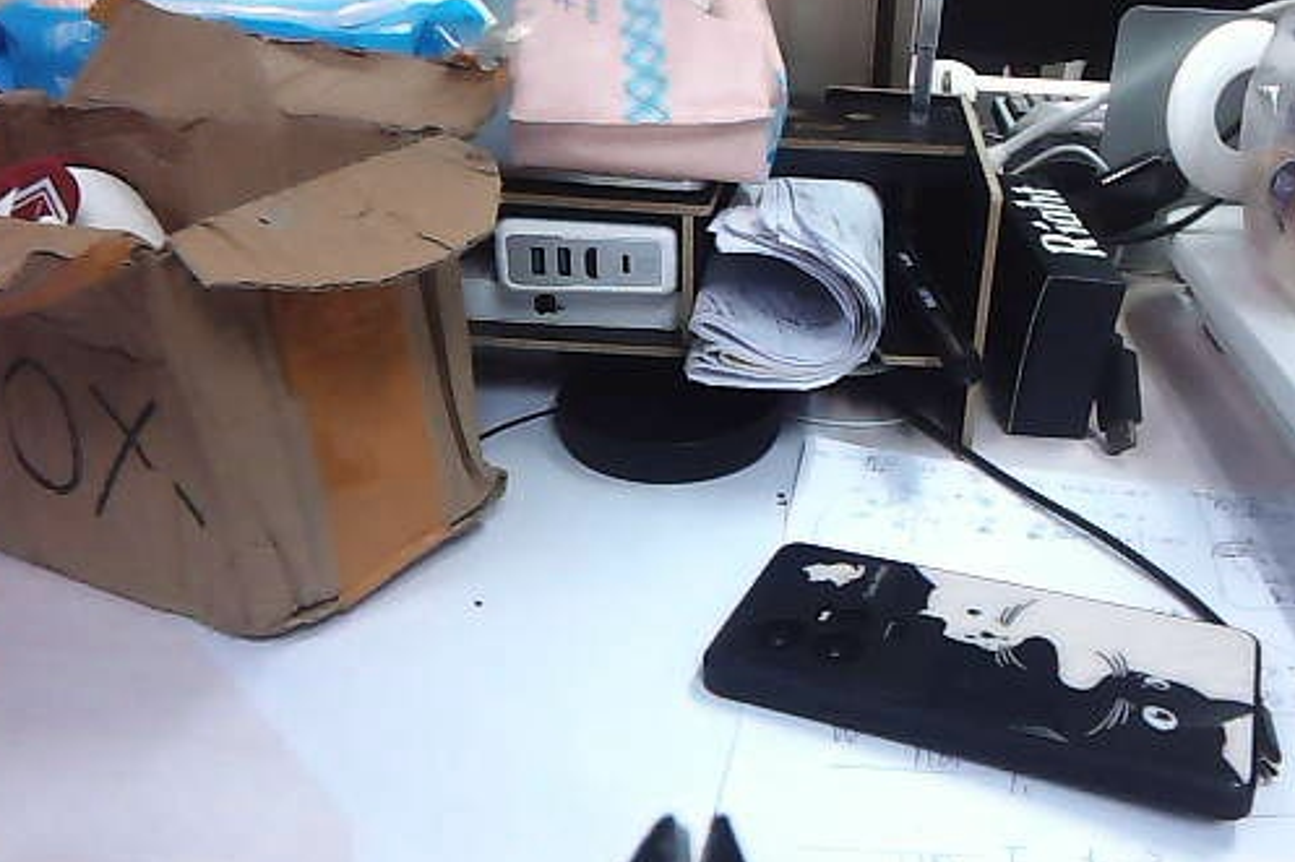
<question>I'm curious how long the phone is. Tell me briefly.</question>
<answer>Looks like 0.16 m.</answer>
<question>The phone at pixel (x=1048, y=686) from the ragged brown cardboard box at pixel (x=220, y=428), distance? Tell me briefly.</question>
<answer>approx 0.26 m</answer>
